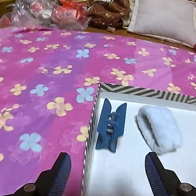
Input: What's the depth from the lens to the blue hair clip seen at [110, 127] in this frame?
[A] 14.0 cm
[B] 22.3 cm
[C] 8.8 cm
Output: B
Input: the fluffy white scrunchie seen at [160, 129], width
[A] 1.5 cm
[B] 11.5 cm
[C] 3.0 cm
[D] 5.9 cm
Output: D
